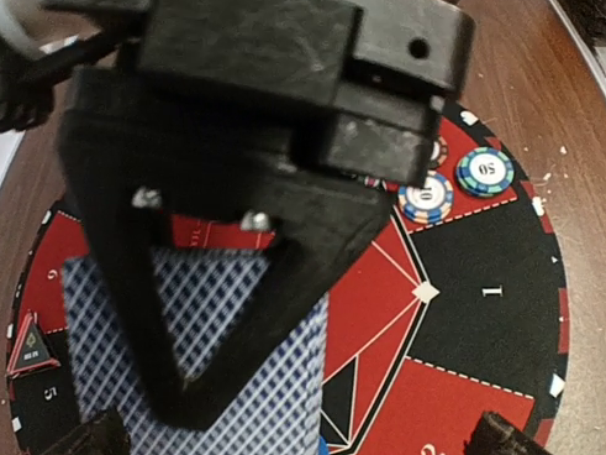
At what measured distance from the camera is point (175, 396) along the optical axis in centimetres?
9.6

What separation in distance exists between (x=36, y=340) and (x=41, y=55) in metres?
0.321

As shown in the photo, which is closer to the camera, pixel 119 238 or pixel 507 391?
pixel 119 238

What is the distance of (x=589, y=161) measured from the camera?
278 millimetres

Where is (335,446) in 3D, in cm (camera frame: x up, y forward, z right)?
(-13.4, 23.1, 2.0)

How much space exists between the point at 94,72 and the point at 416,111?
0.058 metres

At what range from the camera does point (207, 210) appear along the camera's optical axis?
0.257ft

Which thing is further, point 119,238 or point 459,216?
point 459,216

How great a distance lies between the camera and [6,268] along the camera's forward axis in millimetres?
376

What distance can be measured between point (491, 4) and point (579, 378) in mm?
389

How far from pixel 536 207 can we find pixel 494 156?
0.049 m

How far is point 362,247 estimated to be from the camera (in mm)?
84

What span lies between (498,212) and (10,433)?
452mm

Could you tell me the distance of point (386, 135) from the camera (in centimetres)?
6.7

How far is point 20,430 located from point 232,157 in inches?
14.50

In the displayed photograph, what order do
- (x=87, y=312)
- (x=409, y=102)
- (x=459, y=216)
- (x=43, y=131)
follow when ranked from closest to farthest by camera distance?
(x=409, y=102) < (x=87, y=312) < (x=459, y=216) < (x=43, y=131)

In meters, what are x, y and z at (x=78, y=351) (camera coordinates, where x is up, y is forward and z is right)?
(-0.032, 0.093, -0.058)

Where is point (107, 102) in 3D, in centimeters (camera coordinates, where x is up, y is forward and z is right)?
(2.3, 6.8, -3.6)

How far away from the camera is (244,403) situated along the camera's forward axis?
106mm

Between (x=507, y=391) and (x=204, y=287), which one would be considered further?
(x=507, y=391)

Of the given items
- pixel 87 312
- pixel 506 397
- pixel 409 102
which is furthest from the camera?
pixel 506 397

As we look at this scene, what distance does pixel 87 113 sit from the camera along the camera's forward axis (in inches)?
2.68

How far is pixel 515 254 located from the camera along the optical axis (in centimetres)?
26.0
